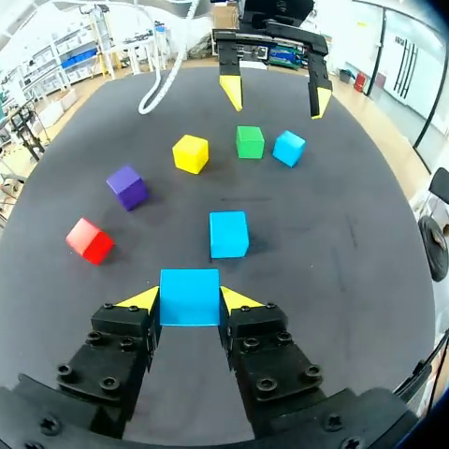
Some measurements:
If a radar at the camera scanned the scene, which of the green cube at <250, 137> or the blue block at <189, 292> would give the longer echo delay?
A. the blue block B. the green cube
B
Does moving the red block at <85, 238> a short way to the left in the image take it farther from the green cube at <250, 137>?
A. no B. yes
B
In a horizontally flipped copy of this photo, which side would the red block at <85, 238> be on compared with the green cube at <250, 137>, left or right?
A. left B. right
B
